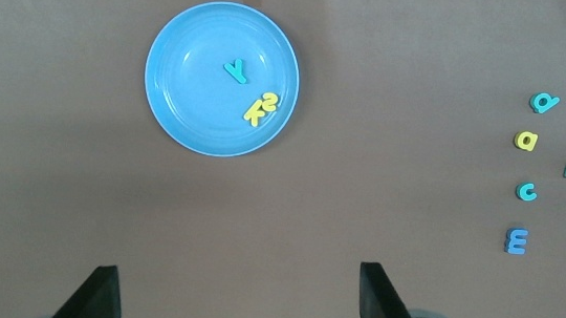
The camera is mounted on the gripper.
would 20 cm of forward travel leave the gripper short of the blue plate at (189,94)
=> yes
Measure the sideways offset of the blue plate at (189,94) from the jaws.
=> 9.5 cm to the left
How much up or down, in gripper terms, separates the jaws' aim from the blue plate at (189,94)?
=> 5.9 cm up
